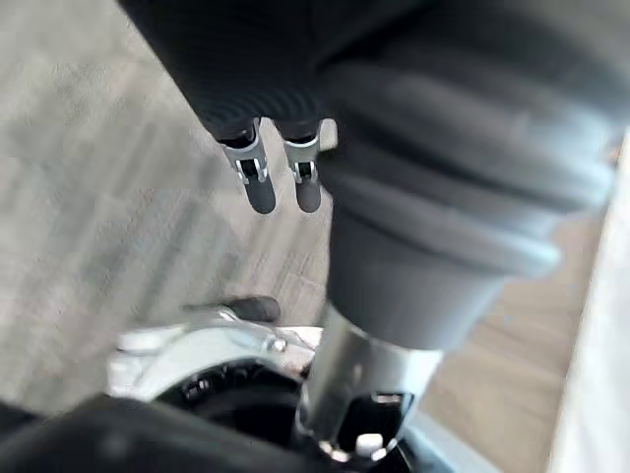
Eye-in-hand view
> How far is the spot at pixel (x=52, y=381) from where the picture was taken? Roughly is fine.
About 47 cm.
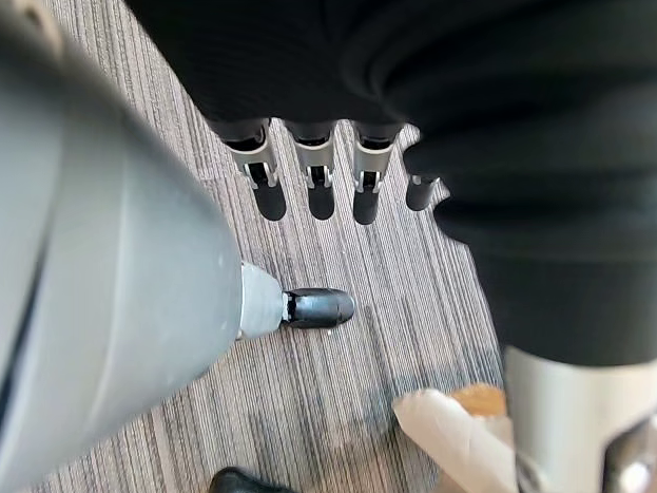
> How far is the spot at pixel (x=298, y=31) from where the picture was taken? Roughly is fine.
About 6 cm.
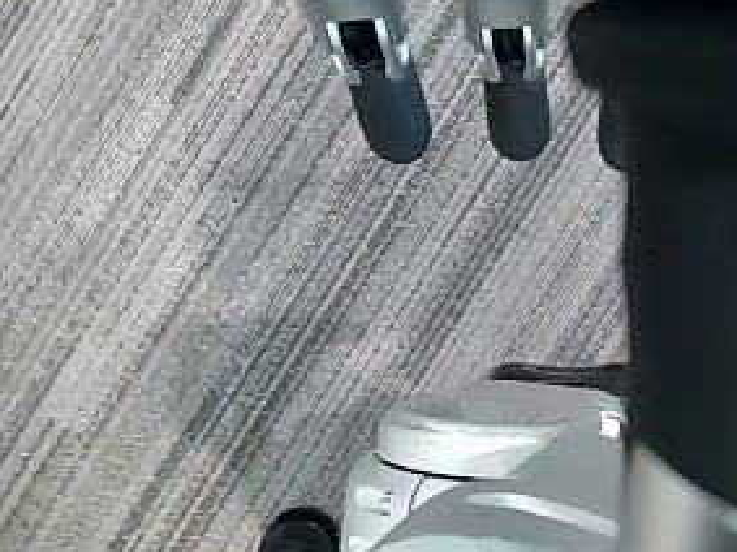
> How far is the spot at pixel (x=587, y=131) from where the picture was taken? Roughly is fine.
About 55 cm.
